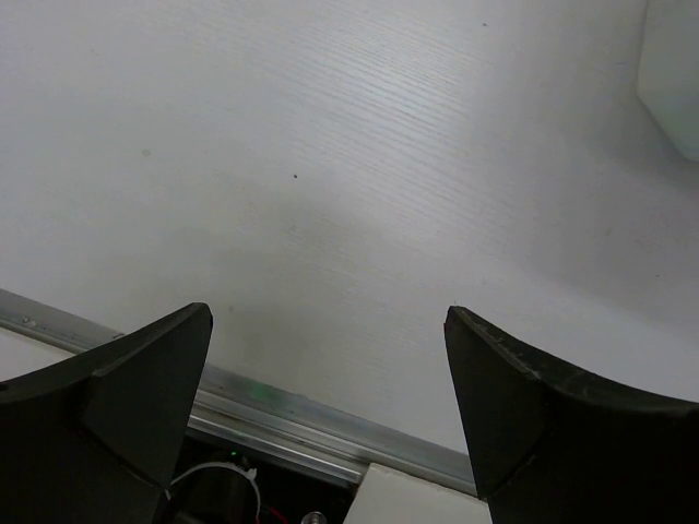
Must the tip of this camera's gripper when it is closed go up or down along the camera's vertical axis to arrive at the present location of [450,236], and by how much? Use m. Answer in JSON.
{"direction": "up", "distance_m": 0.038}

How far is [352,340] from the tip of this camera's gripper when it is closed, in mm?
173

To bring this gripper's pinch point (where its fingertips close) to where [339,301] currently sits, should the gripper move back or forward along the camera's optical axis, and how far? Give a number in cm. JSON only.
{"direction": "forward", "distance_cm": 16.3}

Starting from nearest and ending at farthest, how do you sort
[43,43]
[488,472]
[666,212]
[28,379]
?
[28,379]
[488,472]
[43,43]
[666,212]

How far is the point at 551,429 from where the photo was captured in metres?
0.074

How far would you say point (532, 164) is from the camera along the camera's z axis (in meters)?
0.301

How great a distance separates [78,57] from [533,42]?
304 millimetres

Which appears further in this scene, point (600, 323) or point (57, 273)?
point (600, 323)

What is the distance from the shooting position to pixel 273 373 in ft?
1.046

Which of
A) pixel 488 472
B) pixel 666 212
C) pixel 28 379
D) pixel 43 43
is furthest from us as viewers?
pixel 666 212

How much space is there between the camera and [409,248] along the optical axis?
0.308 m

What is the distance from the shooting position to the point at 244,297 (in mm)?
308

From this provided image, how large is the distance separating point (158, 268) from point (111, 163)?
7.7 centimetres

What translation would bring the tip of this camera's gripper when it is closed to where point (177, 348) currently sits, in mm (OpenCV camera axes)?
(-41, 7, -28)

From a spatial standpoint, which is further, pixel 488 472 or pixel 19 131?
pixel 19 131

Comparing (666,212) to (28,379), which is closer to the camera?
(28,379)

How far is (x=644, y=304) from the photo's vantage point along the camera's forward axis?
0.322 m

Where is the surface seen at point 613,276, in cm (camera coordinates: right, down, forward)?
(20.3, 0.8, 31.8)

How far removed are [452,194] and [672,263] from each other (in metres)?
0.177

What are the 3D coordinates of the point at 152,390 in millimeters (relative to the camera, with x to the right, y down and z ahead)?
(-47, 31, 106)

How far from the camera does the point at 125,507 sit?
0.308ft

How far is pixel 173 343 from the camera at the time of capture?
0.119 m

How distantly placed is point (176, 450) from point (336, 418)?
22.1 centimetres

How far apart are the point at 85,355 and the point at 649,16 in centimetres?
37.7

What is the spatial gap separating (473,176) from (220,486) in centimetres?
27.6

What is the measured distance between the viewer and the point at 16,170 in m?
0.288

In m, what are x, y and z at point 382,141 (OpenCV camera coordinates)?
(0.029, -0.086, 0.295)
